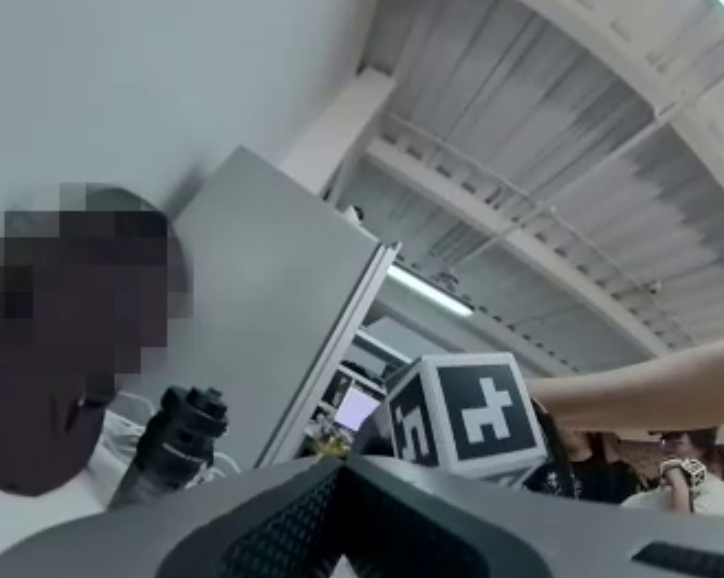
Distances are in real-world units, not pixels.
- straight-line distance the spot at pixel 381,148 to the spot at pixel 117,423: 2.46 metres
- viewer distance to the spot at pixel 452,176: 2.52 metres
- the spot at pixel 381,148 depth (from camera): 2.47 metres
